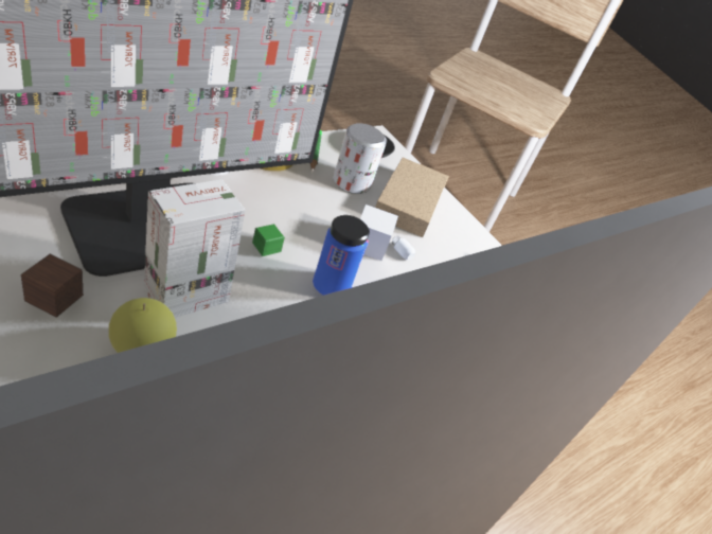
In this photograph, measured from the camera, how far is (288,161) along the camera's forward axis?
3.199 ft

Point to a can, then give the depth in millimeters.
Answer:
(359,158), 1076 millimeters

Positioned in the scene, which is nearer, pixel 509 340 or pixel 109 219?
pixel 509 340

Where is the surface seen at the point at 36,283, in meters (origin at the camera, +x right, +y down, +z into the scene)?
(-0.383, 0.020, 0.742)

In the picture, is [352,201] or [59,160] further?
[352,201]

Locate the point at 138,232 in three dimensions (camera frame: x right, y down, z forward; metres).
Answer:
(-0.318, -0.050, 0.899)

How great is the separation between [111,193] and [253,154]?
0.749ft

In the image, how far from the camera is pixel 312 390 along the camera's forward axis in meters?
0.37

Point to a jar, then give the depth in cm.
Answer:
[341, 254], 85.3 cm

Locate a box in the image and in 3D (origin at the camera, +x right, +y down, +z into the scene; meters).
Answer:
[412,195], at (0.105, -0.131, 1.114)

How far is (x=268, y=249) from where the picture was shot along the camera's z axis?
36.98 inches

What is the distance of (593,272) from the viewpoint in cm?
51.2

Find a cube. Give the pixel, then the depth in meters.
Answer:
(268, 239), 0.926 meters

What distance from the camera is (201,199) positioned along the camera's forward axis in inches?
29.23

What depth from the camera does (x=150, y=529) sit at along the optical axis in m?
0.38

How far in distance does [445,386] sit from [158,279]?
1.422 ft

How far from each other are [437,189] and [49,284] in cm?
68.5

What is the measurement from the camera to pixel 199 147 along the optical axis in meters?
0.87

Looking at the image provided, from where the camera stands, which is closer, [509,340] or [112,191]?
[509,340]

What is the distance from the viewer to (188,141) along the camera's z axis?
2.787ft

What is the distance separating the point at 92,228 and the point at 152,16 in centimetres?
32.5
